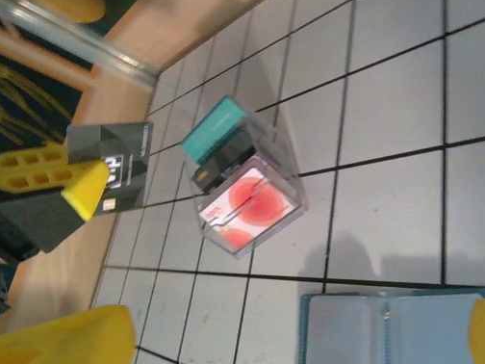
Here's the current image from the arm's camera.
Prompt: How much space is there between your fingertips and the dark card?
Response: 0.215 meters

